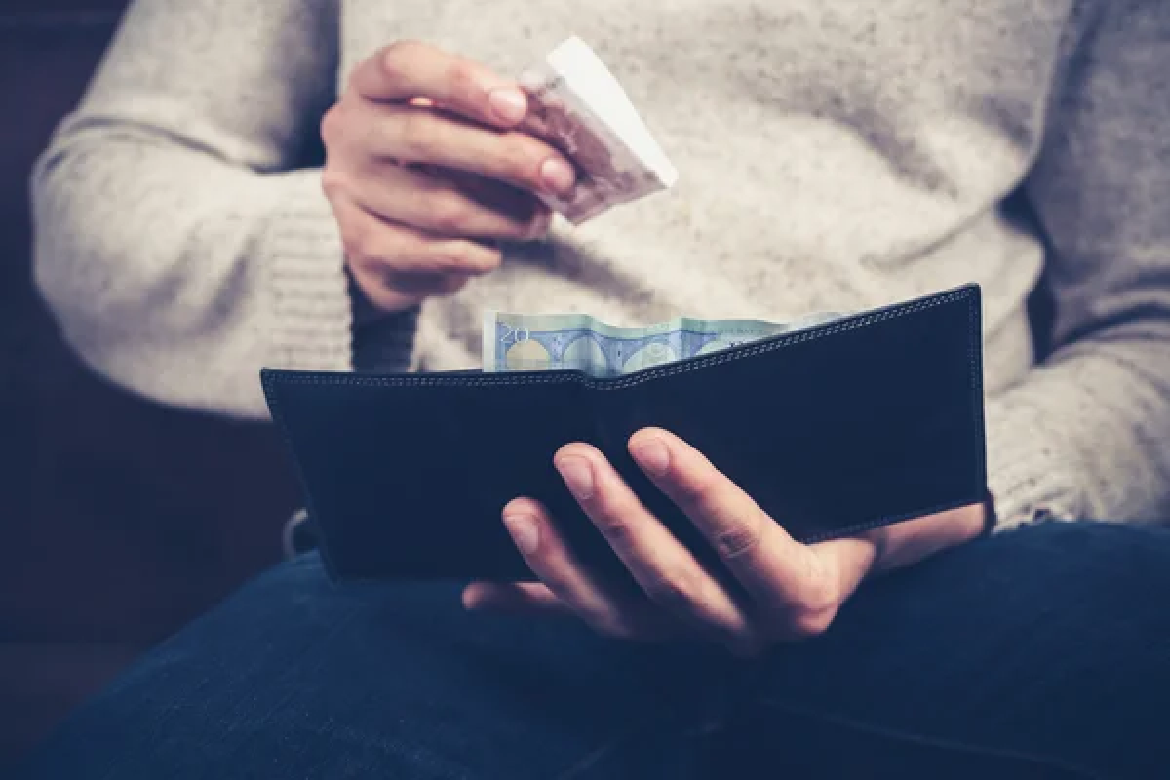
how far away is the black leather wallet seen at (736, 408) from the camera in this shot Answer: approx. 0.376 metres
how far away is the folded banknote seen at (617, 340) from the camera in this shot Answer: approx. 0.407 metres
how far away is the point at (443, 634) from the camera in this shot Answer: approx. 0.436 metres
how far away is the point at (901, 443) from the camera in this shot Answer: approx. 0.393 metres
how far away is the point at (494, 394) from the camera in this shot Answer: approx. 0.375 metres
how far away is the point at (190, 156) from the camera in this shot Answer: approx. 0.547 metres
